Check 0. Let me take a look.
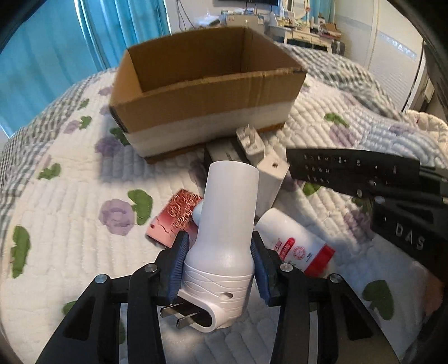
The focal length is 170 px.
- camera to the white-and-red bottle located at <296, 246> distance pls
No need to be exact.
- about 13 centimeters
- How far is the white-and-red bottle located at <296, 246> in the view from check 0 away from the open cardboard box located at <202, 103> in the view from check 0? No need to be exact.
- about 15 centimeters
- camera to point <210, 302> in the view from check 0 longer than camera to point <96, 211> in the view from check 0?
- no
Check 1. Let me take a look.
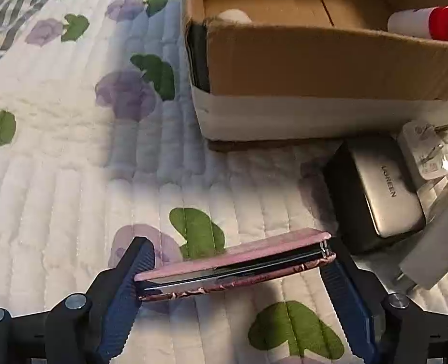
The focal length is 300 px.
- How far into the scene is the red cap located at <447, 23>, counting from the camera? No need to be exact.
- about 16 centimeters
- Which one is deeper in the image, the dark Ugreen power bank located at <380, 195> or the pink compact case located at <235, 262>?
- the dark Ugreen power bank
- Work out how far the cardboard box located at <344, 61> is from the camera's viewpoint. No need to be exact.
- about 11 centimeters
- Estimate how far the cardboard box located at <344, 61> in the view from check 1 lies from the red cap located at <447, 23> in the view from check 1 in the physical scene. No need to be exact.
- about 15 centimeters
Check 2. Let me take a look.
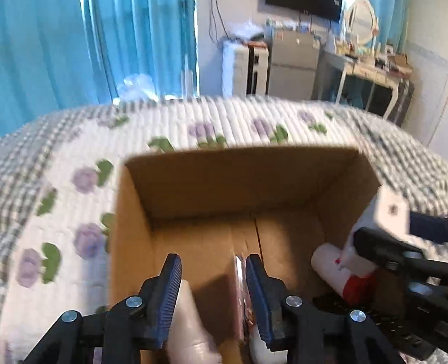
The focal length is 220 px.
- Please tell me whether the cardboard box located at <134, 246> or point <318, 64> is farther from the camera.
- point <318, 64>
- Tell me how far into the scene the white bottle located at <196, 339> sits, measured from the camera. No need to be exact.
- about 14 centimeters
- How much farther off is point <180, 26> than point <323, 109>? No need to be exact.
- about 114 centimeters
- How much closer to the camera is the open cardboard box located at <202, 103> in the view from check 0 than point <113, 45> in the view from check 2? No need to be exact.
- 139 centimeters
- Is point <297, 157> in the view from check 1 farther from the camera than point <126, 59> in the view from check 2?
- no
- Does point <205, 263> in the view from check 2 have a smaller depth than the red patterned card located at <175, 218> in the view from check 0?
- no
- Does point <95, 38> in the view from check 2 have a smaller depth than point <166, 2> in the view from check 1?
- no
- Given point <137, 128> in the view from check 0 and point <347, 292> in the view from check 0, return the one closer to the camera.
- point <347, 292> in the view from check 0
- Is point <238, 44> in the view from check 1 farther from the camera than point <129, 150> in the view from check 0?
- no
